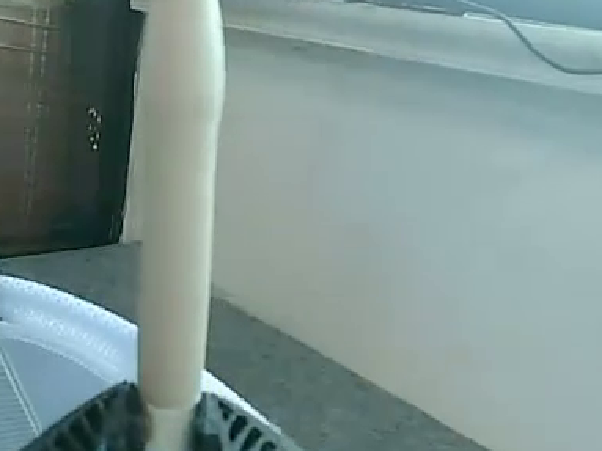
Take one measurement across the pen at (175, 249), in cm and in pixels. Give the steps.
Real span ~ 1.1 cm
Edges: (140, 247), (211, 252)
Span in the image = sqrt((211 - 140)**2 + (252 - 247)**2) = 71 px
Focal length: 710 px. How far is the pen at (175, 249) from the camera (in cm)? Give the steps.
Distance from the camera = focal length * real span / span in the image = 710 * 1.1 / 71 = 11.0 cm
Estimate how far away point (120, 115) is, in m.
0.706
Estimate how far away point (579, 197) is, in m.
0.415
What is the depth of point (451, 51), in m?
0.424
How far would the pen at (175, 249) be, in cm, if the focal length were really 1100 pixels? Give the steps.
Distance from the camera = focal length * real span / span in the image = 1100 * 1.1 / 71 = 17.0 cm
